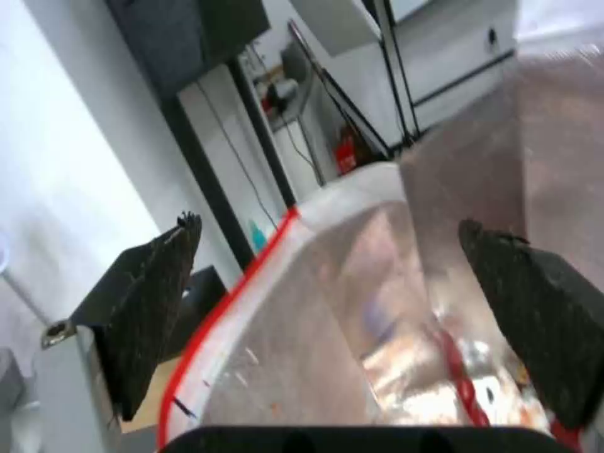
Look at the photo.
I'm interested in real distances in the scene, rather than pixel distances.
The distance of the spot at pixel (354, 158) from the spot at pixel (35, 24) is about two hundred twenty-nine centimetres.
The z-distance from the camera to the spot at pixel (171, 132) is eighty centimetres.
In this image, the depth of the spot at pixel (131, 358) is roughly eight centimetres.
